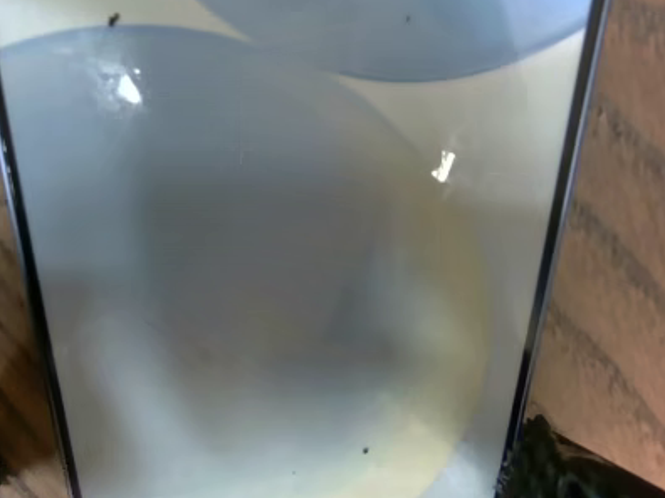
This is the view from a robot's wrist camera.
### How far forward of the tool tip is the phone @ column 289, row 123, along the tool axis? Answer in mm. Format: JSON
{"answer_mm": 7}

